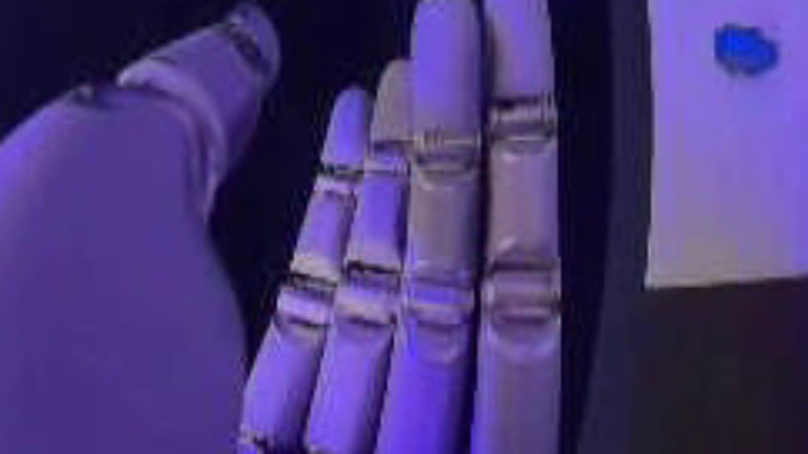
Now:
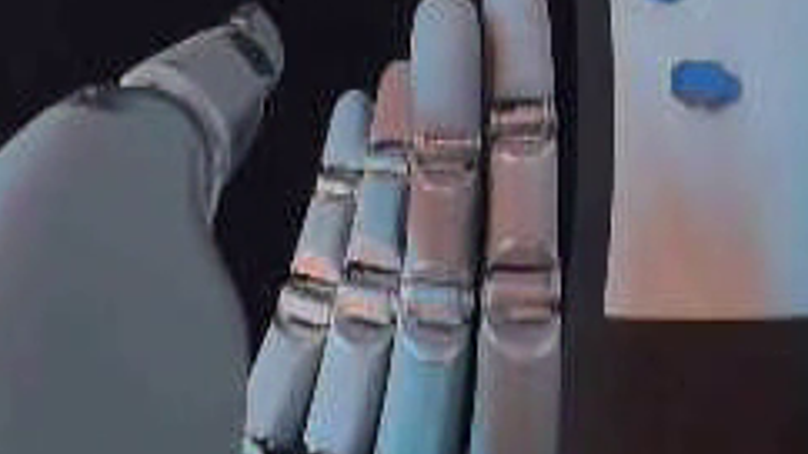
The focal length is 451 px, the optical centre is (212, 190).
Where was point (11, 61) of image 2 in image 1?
[34, 51]
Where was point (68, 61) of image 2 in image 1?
[92, 49]
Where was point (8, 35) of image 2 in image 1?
[30, 25]
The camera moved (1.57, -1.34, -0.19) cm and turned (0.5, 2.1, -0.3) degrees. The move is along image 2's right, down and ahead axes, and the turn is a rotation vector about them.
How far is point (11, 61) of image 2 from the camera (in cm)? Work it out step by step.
In image 1: (34, 51)
Lens distortion: too large to triangulate
Depth ≈ 91.5 cm
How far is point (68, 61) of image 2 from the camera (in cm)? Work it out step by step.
In image 1: (92, 49)
Lens distortion: too large to triangulate
Depth ≈ 84.8 cm
